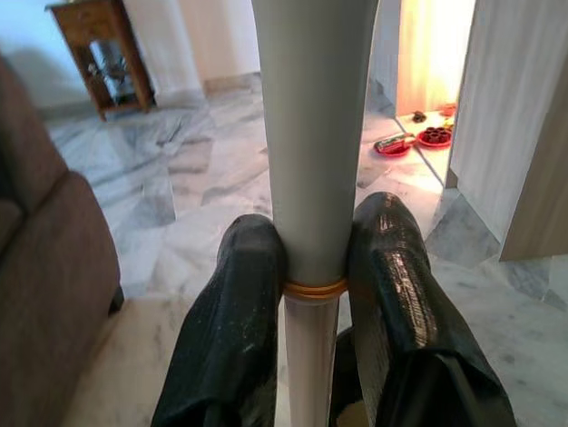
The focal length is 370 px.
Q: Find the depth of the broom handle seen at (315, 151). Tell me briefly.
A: Around 3.0 inches.
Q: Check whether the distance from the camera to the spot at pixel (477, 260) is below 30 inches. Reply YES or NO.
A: NO.
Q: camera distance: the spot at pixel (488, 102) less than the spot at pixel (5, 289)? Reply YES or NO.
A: NO.
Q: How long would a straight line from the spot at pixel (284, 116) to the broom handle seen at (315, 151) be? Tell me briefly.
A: Roughly 0.4 inches in a straight line.
